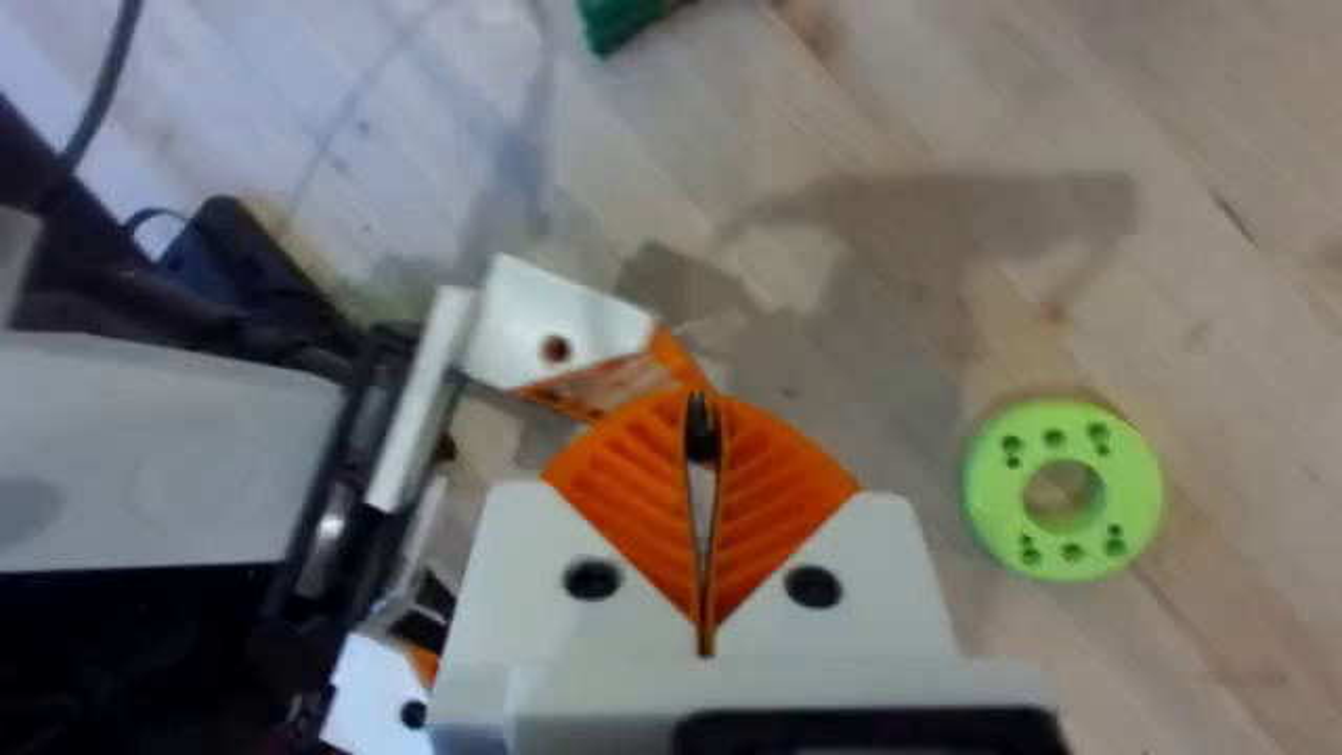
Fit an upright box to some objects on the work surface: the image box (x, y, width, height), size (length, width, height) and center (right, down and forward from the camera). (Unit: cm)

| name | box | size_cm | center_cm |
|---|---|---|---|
| green object | [962, 401, 202, 180] | [8.9, 8.6, 2.0] | [18.9, 5.3, 37.4] |

